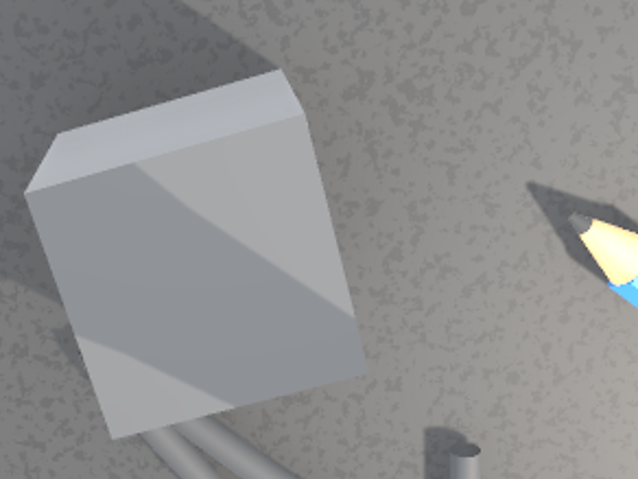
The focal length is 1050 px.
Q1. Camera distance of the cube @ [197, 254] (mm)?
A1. Estimated at 131 mm.

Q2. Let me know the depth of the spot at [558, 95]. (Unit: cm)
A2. It's about 16.7 cm away.

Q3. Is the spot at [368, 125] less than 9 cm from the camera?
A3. no

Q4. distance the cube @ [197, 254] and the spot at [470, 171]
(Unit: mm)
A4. Close to 56 mm.

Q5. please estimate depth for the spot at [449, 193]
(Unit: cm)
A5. Roughly 17.0 cm.

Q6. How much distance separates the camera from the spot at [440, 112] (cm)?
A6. Its depth is about 16.6 cm.

